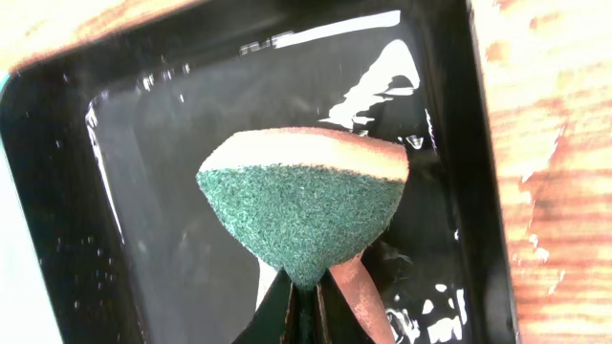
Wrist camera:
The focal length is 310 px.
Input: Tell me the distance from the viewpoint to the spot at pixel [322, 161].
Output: 8.4 centimetres.
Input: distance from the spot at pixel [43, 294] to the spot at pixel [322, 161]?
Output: 22.5 centimetres.
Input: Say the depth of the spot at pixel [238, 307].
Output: 16.2 centimetres.
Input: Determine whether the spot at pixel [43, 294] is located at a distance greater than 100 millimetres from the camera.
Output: Yes.
